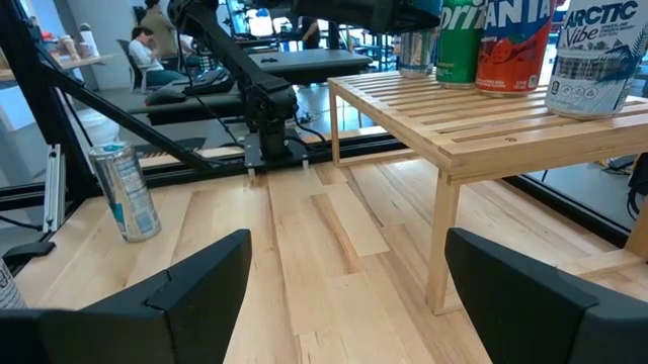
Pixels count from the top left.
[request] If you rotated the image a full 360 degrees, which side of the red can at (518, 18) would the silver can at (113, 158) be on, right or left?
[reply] Left.
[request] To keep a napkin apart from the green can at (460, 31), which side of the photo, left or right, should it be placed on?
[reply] Left.
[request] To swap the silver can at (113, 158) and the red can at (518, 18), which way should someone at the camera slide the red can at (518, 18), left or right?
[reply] Left.
